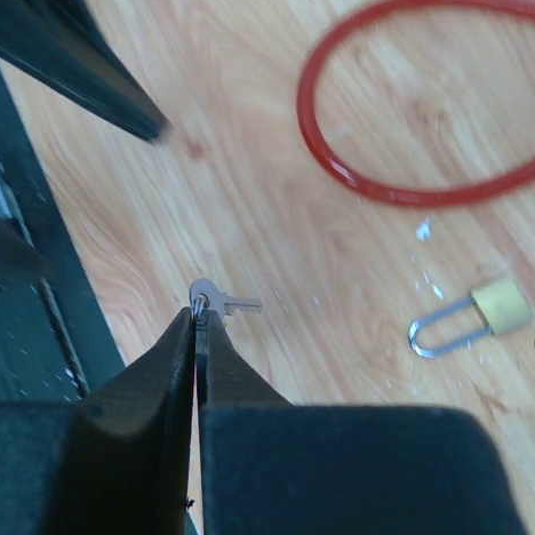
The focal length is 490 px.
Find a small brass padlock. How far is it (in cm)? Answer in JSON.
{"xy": [497, 300], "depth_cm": 30.2}
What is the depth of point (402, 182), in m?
0.340
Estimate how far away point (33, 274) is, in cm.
16.4
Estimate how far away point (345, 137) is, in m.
0.355
